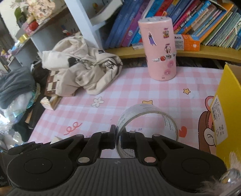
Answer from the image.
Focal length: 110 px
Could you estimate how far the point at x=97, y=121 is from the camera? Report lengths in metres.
0.276
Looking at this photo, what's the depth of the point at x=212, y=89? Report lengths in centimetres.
21.4
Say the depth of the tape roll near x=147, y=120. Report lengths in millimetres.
233
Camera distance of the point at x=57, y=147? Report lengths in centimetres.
6.7
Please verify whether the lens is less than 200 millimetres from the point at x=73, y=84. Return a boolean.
False
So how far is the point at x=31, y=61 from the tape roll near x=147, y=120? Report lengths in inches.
40.4
